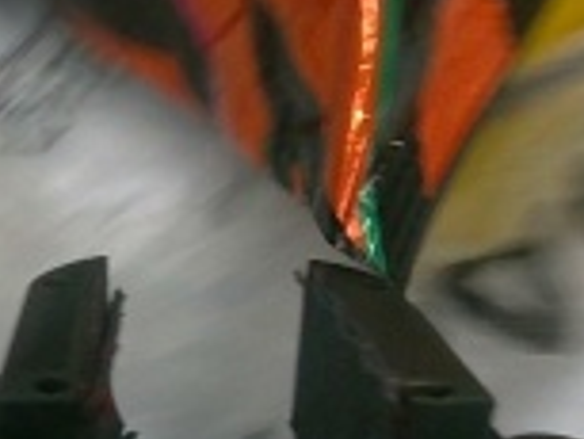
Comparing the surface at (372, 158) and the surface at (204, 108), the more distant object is the surface at (204, 108).
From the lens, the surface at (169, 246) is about one hundred forty-nine millimetres away.
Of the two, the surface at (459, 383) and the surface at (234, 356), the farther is the surface at (234, 356).
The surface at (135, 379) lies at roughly one hundred forty millimetres from the camera.
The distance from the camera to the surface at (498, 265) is one hundred forty-two millimetres.
